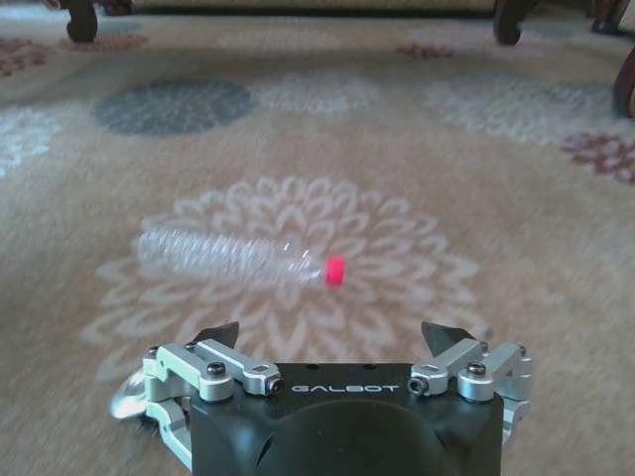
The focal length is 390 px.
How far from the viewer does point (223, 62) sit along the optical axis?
118.2 centimetres

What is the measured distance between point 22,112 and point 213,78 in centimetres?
45.8

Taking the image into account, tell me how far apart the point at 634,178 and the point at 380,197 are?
45.5cm

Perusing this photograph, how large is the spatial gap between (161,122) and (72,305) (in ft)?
1.70

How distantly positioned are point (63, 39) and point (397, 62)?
1.21 metres

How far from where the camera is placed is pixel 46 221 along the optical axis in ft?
1.80

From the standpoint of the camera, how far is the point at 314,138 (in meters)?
0.77

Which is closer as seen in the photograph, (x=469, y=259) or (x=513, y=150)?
(x=469, y=259)

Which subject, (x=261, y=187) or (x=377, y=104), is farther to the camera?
(x=377, y=104)

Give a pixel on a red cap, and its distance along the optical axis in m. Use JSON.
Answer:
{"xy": [335, 271], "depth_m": 0.416}

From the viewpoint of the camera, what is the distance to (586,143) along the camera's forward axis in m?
0.77

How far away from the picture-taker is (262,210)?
57.4 cm

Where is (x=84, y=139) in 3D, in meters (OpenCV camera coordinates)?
(-0.450, -0.200, 0.761)

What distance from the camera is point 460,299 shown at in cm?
44.1

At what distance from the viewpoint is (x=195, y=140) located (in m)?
0.76

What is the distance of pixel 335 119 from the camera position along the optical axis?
847mm

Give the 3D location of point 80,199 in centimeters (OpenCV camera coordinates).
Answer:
(-35.6, -6.3, 59.3)

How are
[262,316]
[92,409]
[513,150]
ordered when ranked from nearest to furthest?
[92,409]
[262,316]
[513,150]
